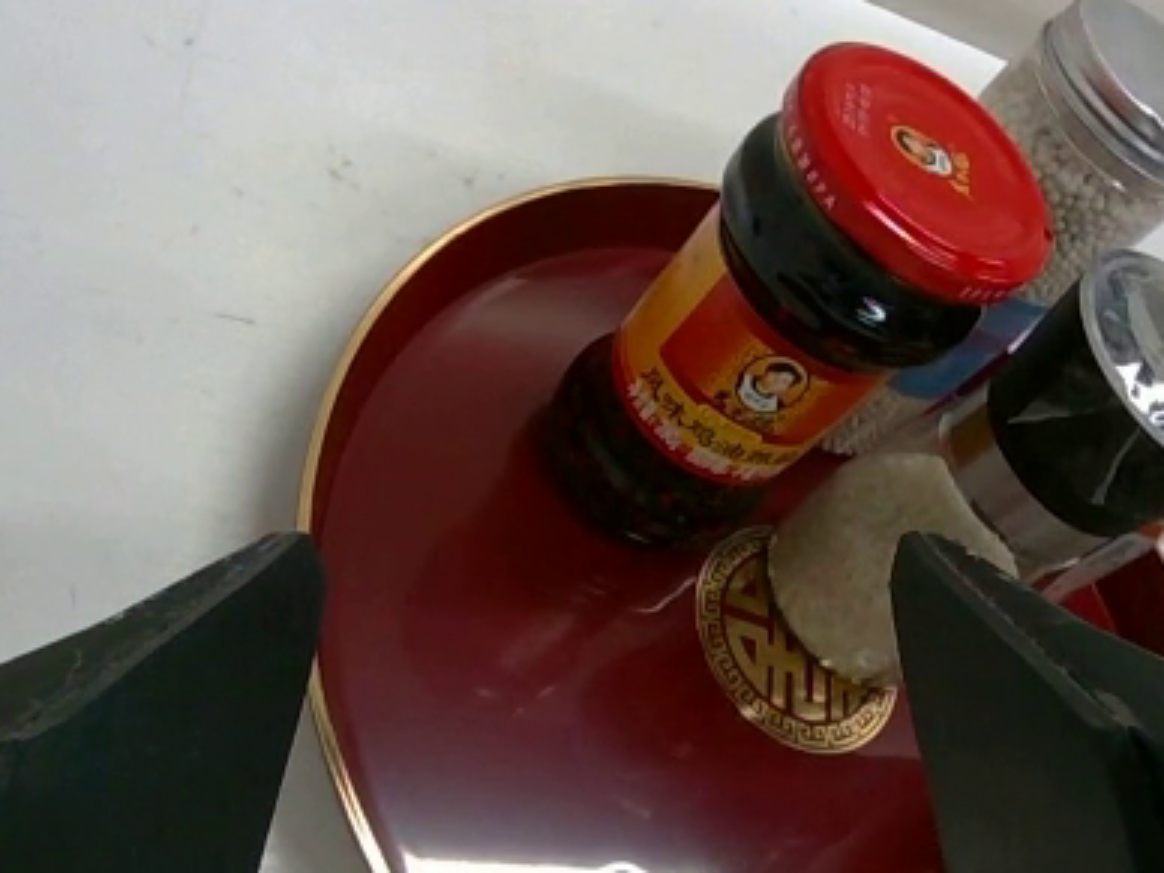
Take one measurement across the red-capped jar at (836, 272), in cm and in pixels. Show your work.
Physical size ~ 13.9 cm
Edge pixels: (625, 535), (974, 103)
Size in pixels = sqrt((974 - 625)**2 + (535 - 103)**2) = 555 px
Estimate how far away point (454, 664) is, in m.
0.28
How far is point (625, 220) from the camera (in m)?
0.38
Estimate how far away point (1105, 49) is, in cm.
28.2
